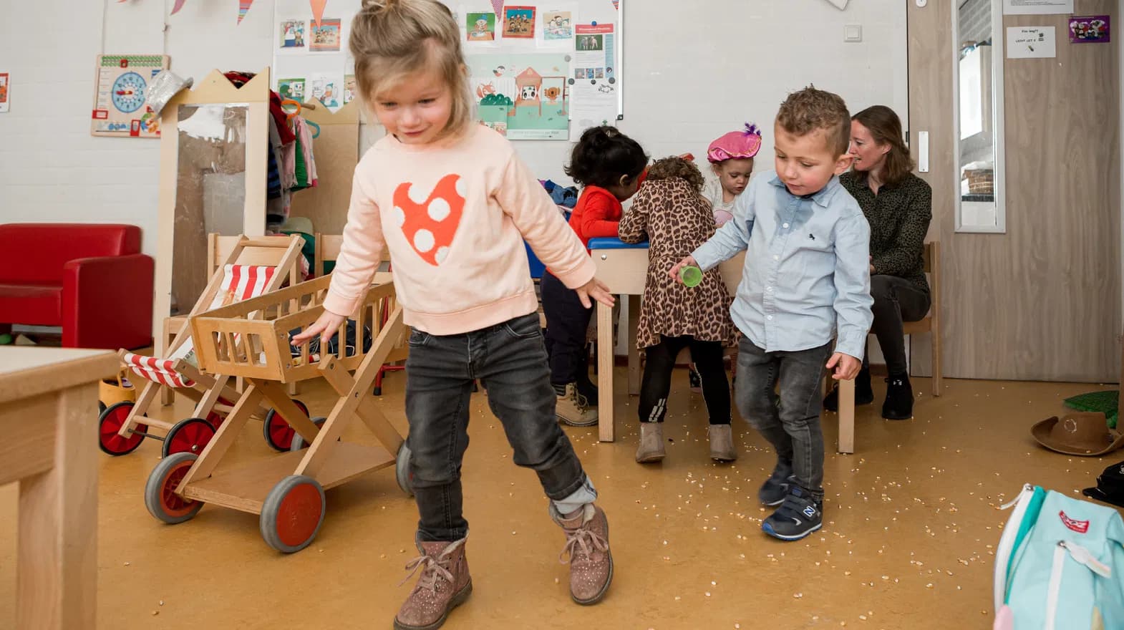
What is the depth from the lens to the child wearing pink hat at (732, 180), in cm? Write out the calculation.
Opposite edges: (751, 123), (717, 225)
Physical size across the view ≈ 40.6 cm
Size in pixels = sqrt((751 - 717)^2 + (225 - 123)^2) = 108 px
Focal length ≈ 850 px
Depth = focal length * physical size / size in pixels = 850 * 40.6 / 108 = 319.5 cm
